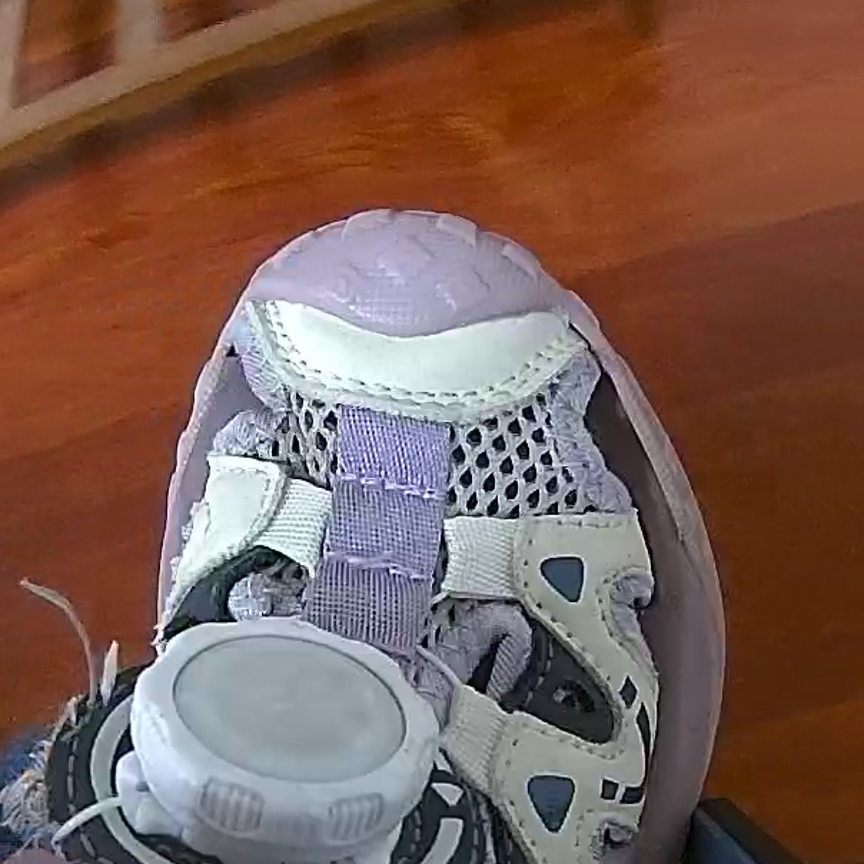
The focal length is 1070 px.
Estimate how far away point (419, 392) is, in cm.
12.6
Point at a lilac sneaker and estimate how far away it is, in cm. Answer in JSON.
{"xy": [388, 793], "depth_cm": 8.3}
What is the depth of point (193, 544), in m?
0.128
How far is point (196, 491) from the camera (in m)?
0.139
